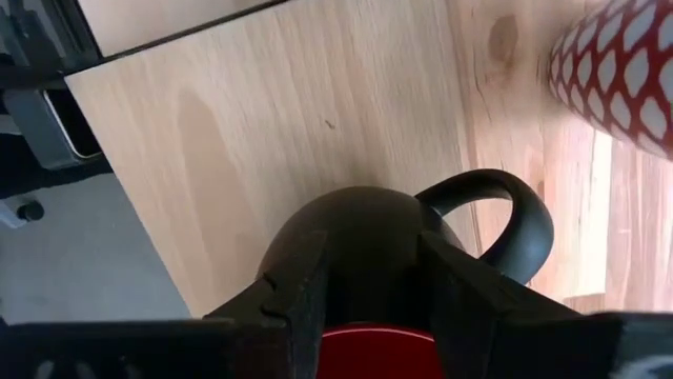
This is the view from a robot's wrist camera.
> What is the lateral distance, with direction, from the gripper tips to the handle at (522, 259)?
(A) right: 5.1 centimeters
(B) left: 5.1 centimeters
A
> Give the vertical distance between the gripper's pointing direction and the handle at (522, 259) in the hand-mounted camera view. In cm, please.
Down: 0.8 centimeters
